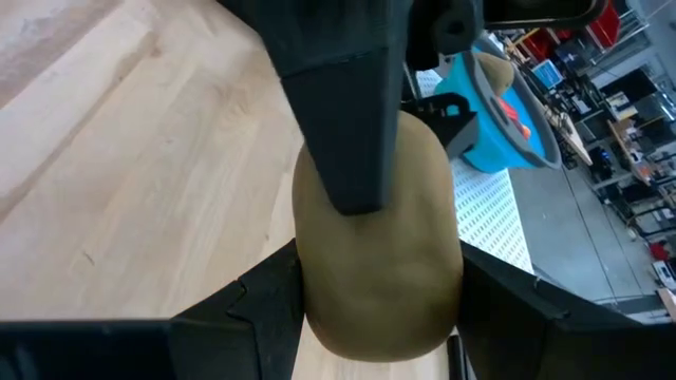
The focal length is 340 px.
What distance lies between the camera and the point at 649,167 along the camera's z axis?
4.681m

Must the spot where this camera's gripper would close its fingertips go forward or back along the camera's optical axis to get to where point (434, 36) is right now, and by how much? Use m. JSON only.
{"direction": "forward", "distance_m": 0.028}

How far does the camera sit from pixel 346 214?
0.262ft

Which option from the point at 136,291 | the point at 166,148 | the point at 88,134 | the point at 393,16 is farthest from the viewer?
the point at 166,148

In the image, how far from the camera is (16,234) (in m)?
0.231

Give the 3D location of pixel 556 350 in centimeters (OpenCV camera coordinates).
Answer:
(3.6, 2.6, 5.6)

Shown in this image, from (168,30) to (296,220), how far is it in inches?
15.90

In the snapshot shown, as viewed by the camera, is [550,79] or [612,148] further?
[612,148]

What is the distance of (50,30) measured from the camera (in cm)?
30.4

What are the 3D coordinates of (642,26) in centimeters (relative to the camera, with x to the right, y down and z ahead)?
(393.8, -215.1, 438.8)

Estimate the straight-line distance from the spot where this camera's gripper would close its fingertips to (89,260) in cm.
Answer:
24.5

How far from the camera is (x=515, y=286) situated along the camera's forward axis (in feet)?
0.229

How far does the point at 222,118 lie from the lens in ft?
1.273

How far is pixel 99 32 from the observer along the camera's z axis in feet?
1.096

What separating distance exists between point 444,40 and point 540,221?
158.98 inches

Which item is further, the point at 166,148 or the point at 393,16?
the point at 166,148

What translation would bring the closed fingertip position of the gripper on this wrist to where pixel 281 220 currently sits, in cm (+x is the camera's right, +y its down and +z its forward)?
(-7.5, 1.2, 27.3)

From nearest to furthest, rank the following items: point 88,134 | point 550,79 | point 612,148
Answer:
point 88,134 → point 550,79 → point 612,148

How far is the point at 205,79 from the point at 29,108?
0.170 meters

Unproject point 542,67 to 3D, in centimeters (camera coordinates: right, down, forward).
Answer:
(141.8, -87.7, 235.9)

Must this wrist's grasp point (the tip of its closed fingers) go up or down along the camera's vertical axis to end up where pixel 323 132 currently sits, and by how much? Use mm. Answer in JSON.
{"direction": "up", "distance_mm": 32}

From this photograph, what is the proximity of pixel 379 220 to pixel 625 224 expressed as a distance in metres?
7.143

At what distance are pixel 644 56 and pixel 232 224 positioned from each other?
613.0 cm

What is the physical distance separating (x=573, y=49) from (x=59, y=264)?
567.1cm

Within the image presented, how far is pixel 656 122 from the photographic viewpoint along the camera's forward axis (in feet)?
14.896

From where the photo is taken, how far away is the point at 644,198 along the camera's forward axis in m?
5.108

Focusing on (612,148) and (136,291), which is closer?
(136,291)
